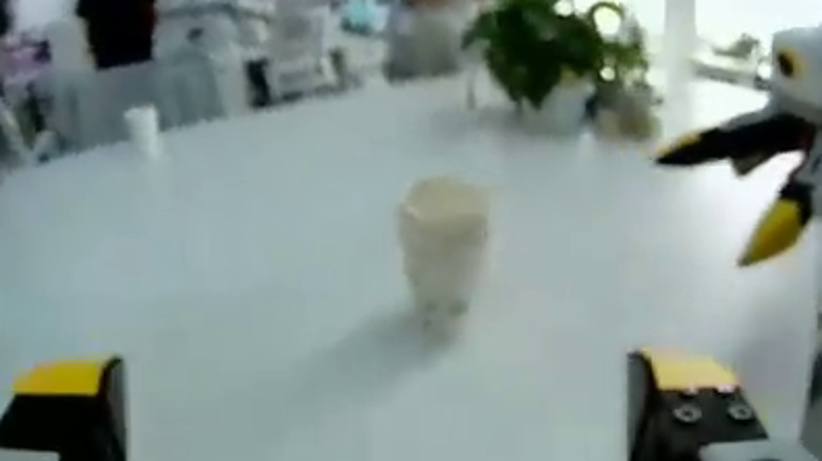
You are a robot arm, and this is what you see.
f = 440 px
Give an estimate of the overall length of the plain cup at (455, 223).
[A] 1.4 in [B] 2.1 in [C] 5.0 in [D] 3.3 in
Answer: C
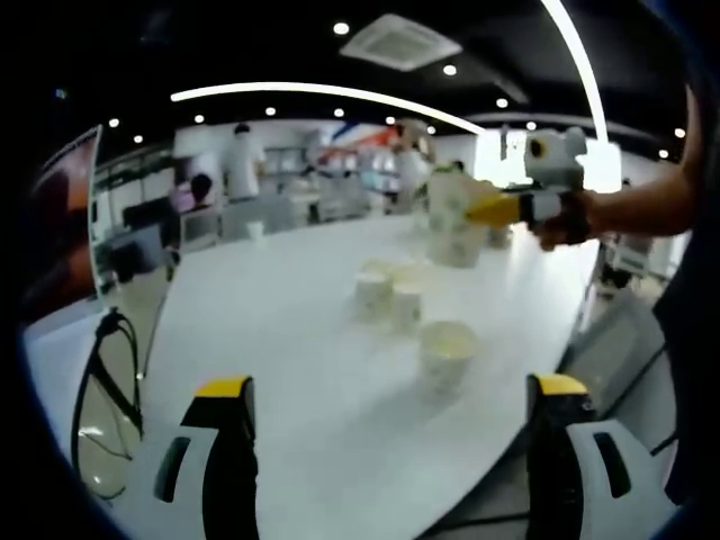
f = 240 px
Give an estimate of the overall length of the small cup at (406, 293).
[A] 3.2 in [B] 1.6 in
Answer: A
